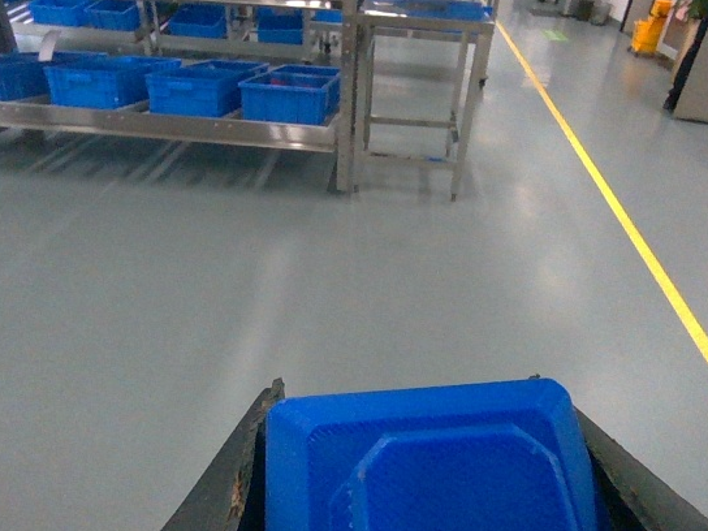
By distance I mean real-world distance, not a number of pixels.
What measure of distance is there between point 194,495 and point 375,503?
0.03 metres

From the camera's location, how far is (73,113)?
7.429 ft

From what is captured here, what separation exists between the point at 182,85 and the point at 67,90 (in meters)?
0.52

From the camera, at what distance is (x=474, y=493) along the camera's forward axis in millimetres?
63

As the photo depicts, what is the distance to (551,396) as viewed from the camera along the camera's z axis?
72 millimetres

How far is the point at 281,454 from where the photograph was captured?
0.07 m

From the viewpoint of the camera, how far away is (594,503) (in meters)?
0.07

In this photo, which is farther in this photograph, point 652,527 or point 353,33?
point 353,33

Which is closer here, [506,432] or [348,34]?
[506,432]

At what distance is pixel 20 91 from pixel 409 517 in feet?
9.18

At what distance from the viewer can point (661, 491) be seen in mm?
71

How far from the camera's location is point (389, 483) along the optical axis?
6.3cm

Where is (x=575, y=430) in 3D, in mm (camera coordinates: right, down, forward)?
(32, 24, 73)

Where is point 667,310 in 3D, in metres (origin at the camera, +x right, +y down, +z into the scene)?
(1.114, 0.161, 1.850)

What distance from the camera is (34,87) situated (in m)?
2.38

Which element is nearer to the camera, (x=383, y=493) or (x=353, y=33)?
(x=383, y=493)

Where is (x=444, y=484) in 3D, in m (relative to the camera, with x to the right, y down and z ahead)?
(0.011, 0.027, 0.063)

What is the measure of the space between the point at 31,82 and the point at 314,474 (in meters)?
2.83

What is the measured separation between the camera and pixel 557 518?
6.5 cm
